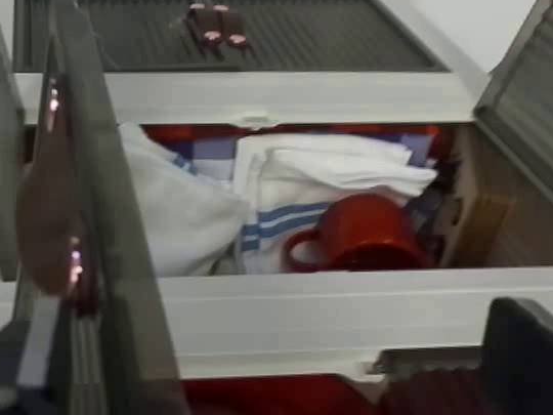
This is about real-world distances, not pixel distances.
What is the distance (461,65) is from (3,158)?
17.79 inches

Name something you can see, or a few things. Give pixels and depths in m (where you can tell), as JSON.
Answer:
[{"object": "red mug", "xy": [366, 234], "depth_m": 0.625}, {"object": "door", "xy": [123, 284]}]

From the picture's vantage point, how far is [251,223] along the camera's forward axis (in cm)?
64.0

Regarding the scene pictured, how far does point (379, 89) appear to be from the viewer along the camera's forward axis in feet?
2.191

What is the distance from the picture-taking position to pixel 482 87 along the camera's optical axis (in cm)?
69.7

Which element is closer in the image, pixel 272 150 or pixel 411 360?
pixel 411 360

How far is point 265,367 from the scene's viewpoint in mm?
395

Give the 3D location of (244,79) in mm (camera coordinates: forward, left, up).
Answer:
(648, 28, 108)

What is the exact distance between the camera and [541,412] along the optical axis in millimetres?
150

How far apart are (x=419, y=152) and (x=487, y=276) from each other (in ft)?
0.722

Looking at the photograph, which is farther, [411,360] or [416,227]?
[416,227]

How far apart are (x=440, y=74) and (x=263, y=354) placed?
0.393 metres

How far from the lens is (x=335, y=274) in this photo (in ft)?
1.458

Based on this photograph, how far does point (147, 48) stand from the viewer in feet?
2.221

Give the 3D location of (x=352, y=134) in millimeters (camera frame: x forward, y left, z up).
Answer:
(653, -61, 60)

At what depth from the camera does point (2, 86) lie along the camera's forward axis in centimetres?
48.0

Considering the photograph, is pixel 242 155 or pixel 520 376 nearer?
pixel 520 376

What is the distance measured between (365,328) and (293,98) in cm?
27.2
